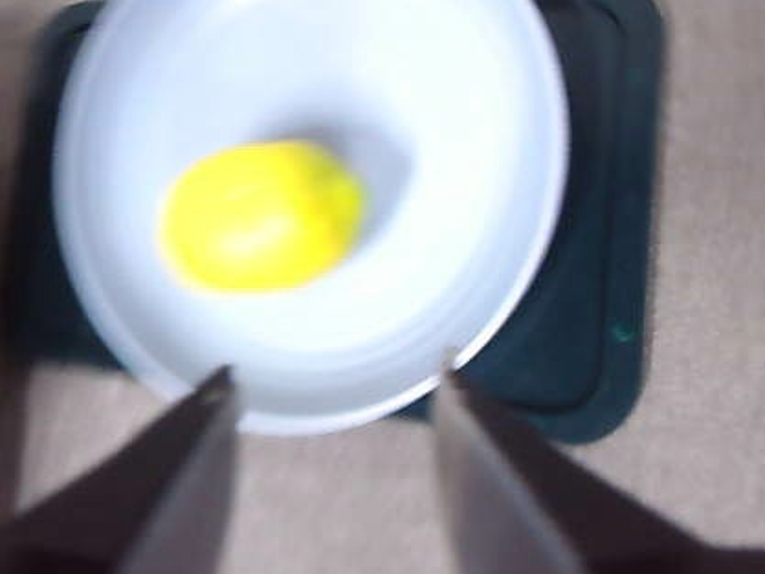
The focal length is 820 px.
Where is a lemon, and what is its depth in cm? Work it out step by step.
Location: (263, 215)
Opposite edges: (162, 216), (362, 216)
Size in pixels = 362 - 162 = 200 px
Actual size ≈ 6.8 cm
Depth = focal length × actual size / size in pixels = 820 × 6.8 / 200 = 27.9 cm
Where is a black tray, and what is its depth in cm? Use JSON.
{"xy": [562, 362], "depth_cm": 27.3}
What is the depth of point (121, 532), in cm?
8.1
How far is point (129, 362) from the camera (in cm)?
33.8
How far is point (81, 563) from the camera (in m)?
0.069
